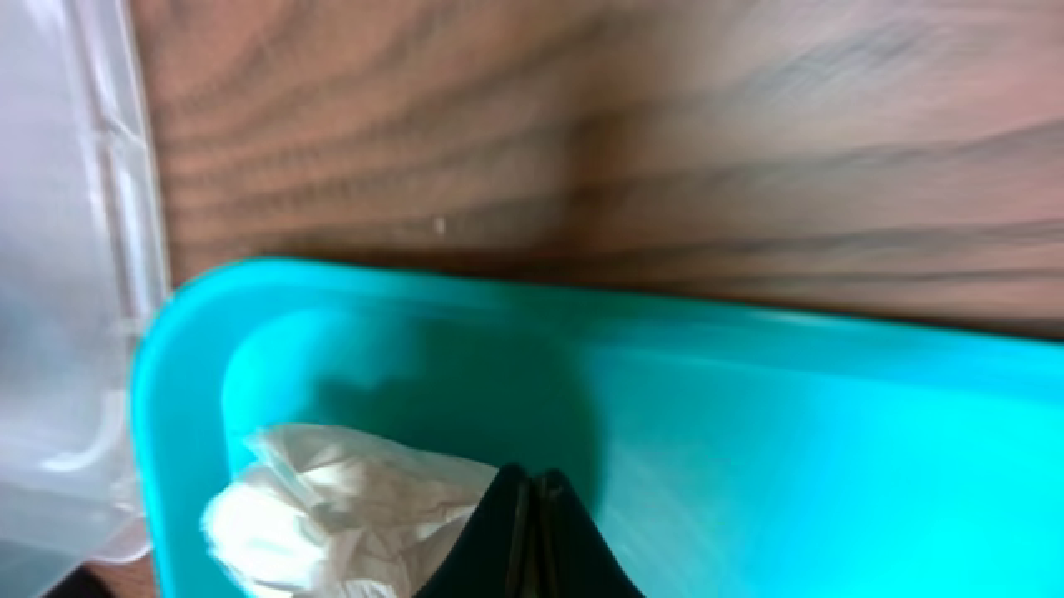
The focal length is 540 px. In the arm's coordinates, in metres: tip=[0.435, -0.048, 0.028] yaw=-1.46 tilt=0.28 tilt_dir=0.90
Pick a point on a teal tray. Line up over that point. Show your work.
Teal tray: at (807, 455)
Spot straight below the gripper: (556, 412)
Offset right in the picture ≈ 0.055 m
Offset up in the picture ≈ -0.004 m
Picture right, in the arm's axes = (cos(yaw), sin(yaw)) = (cos(-1.46), sin(-1.46)) = (0.111, -0.994)
Picture up, in the arm's axes = (-sin(yaw), cos(yaw)) = (0.994, 0.111)
Move = offset right × picture right + offset up × picture up = 0.055 × (0.111, -0.994) + (-0.004) × (0.994, 0.111) = (0.002, -0.055) m
New position = tip + move = (0.435, -0.048) + (0.002, -0.055) = (0.437, -0.103) m
Length of the move = √(0.002² + (-0.055)²) = 0.055 m
Already lined up (within 0.02 m)? 0.055 ≥ 0.02, so no
